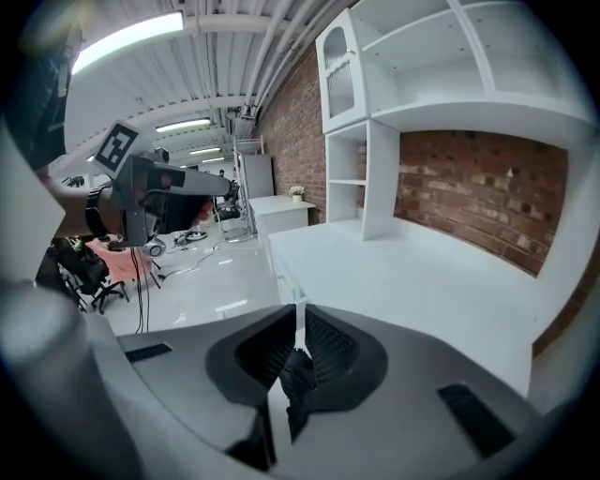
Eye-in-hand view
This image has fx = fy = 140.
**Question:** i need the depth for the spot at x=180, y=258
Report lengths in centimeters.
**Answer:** 191.6

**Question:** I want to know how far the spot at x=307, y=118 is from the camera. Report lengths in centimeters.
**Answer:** 121.3

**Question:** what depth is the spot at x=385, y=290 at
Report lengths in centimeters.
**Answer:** 31.8

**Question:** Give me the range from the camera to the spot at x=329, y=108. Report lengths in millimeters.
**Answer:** 538

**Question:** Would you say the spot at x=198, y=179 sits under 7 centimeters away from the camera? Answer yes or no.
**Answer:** no

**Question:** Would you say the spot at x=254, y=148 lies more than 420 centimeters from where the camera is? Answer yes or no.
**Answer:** no

